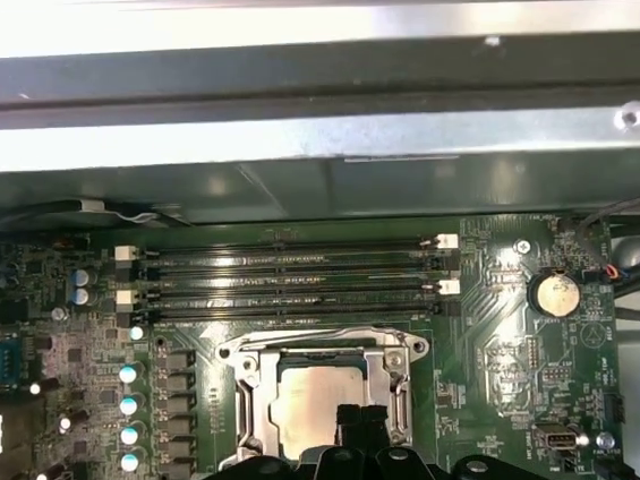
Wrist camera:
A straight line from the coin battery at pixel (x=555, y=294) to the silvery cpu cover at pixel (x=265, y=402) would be 5.7 inches long.
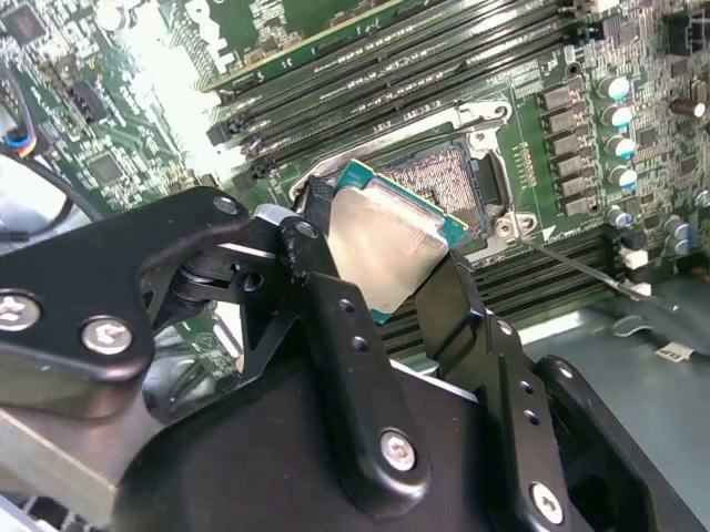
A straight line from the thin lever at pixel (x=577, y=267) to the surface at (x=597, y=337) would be 1.6 inches long.
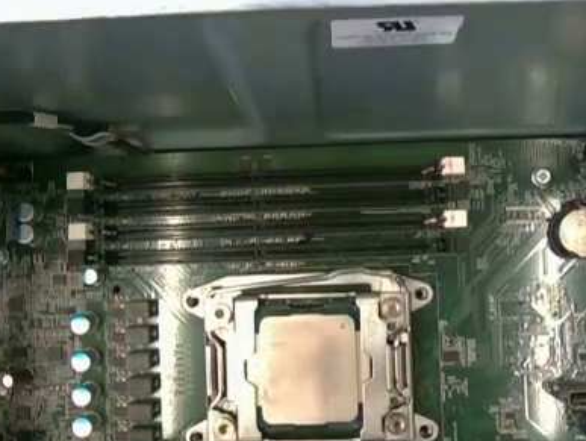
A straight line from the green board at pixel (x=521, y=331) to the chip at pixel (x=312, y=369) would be 3.4 inches long.
